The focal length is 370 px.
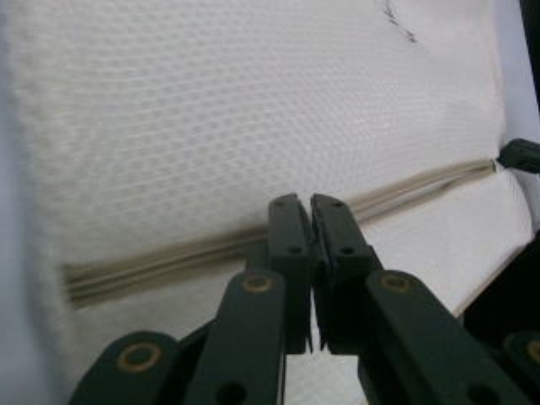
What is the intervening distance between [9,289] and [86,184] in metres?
0.03

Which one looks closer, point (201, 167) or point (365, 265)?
point (365, 265)

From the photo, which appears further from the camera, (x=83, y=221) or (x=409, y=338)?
(x=83, y=221)

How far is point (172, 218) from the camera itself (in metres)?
0.11

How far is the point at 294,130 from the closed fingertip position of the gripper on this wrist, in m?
0.07

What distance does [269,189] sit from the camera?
0.504 ft

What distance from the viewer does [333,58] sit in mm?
195

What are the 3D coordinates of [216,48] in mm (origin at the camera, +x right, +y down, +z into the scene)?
(-20, -58, 136)

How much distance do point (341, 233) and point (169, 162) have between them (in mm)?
57

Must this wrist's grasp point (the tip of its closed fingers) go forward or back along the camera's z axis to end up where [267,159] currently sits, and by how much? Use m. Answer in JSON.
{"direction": "forward", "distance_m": 0.040}

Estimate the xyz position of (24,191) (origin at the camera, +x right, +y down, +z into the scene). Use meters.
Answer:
(-0.057, -0.003, 0.084)

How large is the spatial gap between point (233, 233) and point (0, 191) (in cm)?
7.2

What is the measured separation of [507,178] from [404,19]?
0.619 ft

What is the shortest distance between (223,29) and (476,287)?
264mm

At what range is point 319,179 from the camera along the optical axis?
0.18 meters

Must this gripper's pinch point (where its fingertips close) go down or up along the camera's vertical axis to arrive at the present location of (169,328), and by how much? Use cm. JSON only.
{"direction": "down", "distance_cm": 3.0}

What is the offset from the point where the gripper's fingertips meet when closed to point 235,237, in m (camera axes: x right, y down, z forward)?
(-0.022, 0.005, 0.021)

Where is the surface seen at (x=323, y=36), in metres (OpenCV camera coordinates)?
(0.028, -0.087, 0.192)

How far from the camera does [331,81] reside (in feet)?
0.62

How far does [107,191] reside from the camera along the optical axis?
95 mm

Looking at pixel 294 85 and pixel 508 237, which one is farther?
pixel 508 237

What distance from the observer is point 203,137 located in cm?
12.5

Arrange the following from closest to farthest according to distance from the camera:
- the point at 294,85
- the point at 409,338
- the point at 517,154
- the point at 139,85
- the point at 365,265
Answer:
the point at 409,338 → the point at 365,265 → the point at 139,85 → the point at 294,85 → the point at 517,154

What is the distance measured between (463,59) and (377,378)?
1.058 feet

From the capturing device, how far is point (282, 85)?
167 millimetres

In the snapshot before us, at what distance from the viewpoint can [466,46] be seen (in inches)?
12.58

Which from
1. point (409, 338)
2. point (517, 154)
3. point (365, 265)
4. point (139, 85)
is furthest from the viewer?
point (517, 154)
